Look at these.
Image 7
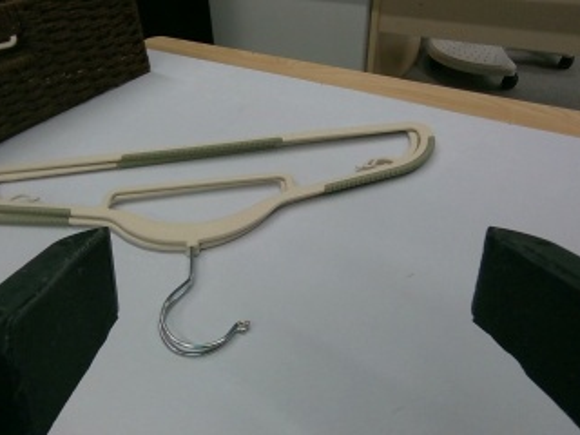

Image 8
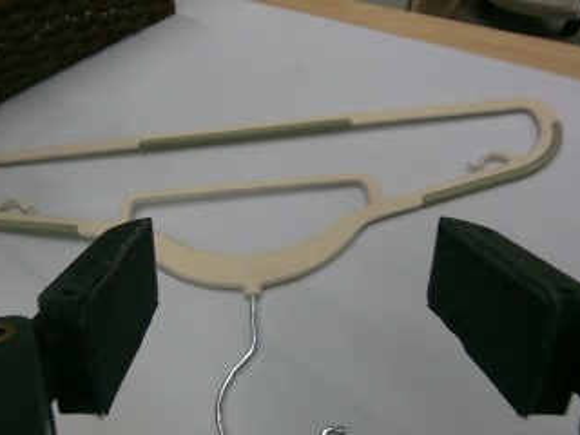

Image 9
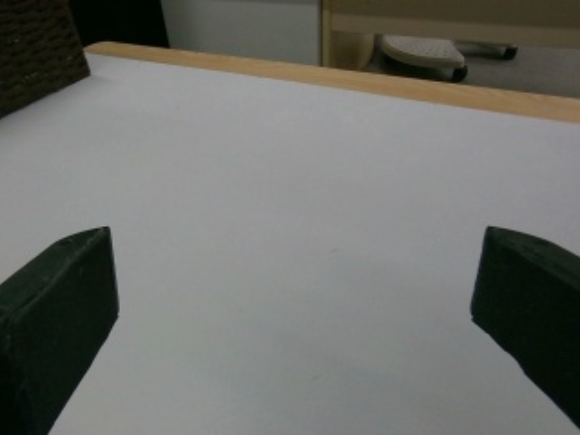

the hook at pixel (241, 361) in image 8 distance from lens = 6.9 inches
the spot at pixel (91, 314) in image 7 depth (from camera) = 3.0 inches
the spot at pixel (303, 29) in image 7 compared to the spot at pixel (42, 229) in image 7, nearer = the spot at pixel (42, 229) in image 7
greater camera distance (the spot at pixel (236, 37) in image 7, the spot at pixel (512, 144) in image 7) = the spot at pixel (236, 37) in image 7
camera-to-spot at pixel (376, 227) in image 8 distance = 8.8 inches
